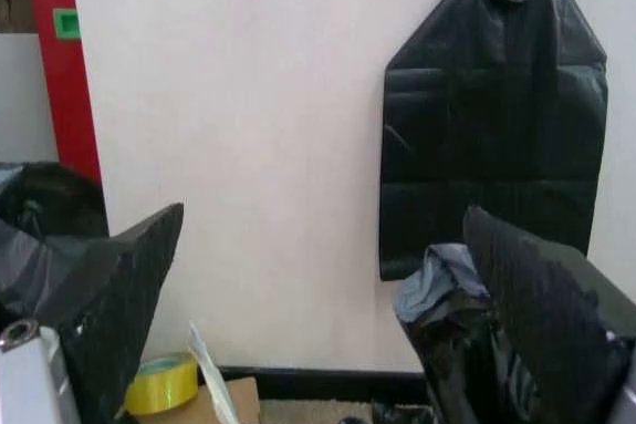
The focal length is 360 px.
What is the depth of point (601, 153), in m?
0.501
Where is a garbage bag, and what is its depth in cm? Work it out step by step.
Location: (496, 90)
Edge pixels: (383, 114), (605, 114)
Size in the image = 605 − 383 = 222 px
Physical size ≈ 30.4 cm
Depth = focal length × physical size / size in the image = 360 × 30.4 / 222 = 49.3 cm
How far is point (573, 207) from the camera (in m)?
0.515
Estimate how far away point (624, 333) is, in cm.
7.1
